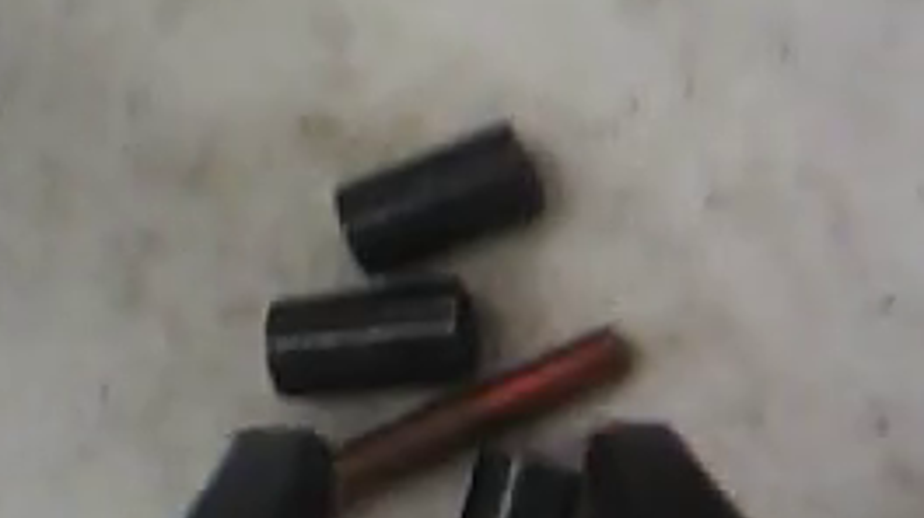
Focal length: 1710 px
Q1. What's the loose black cylindrical sleeves at (372,337)'s width, in m? Answer in a sentence.
A1. From the image, the width of the loose black cylindrical sleeves at (372,337) is estimated at 0.018 m.

Q2. how long the loose black cylindrical sleeves at (372,337) in real life
Give it in m. Answer in a sentence.
A2. The longest side of the loose black cylindrical sleeves at (372,337) is approximately 0.037 m.

Q3. what depth is the loose black cylindrical sleeves at (372,337) at
Give it in m. Answer in a sentence.
A3. Looking through the camera, the loose black cylindrical sleeves at (372,337) are about 0.288 m away.

